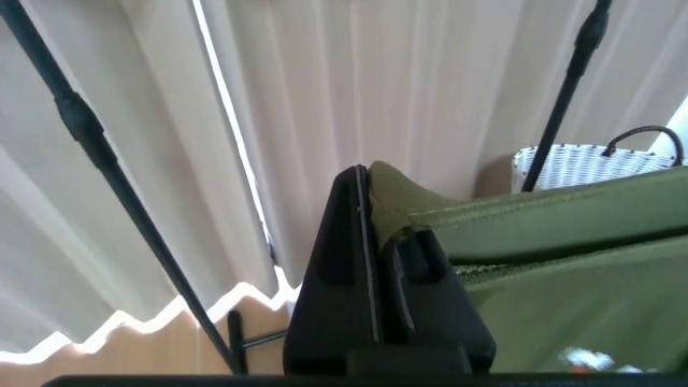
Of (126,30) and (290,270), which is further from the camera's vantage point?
(290,270)

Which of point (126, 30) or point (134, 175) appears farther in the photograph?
point (134, 175)

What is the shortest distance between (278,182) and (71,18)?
1.520ft

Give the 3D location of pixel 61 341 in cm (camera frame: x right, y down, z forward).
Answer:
(-79.9, 43.5, 100.7)

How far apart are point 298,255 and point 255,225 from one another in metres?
0.180

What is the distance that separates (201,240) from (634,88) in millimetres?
1156

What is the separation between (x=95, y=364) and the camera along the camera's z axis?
1030 mm

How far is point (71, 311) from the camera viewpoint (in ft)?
3.046

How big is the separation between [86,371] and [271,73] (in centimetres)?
103.4

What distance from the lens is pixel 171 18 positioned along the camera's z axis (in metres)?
0.554

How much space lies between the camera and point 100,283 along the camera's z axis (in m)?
0.891

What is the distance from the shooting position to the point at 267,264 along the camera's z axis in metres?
1.022

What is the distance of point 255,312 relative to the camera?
111.5cm

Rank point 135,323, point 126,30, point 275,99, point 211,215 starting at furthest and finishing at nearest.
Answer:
point 135,323 > point 211,215 > point 275,99 > point 126,30

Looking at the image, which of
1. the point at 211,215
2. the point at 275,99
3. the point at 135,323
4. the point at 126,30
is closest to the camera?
the point at 126,30

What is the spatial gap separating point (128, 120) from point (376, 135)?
504 mm

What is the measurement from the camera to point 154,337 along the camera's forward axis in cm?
108.1

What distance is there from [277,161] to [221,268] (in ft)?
1.238

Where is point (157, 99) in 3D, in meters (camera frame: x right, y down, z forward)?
(-0.319, -0.163, 0.618)

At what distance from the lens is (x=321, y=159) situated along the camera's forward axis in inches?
32.54

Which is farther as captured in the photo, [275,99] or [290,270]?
[290,270]

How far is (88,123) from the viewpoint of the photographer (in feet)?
1.271

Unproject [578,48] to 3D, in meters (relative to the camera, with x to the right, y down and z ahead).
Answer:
(0.369, -0.218, 0.532)
